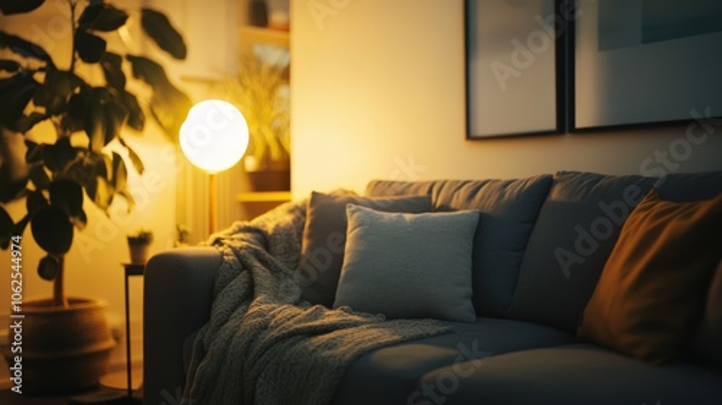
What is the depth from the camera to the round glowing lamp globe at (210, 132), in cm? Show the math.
Edges: (214, 99), (214, 174)
Physical span across the view ≈ 32.1 cm
Span in pixels = 174 - 99 = 75 px
Focal length ≈ 790 px
Depth = focal length · physical span / span in pixels = 790 · 32.1 / 75 = 338.1 cm
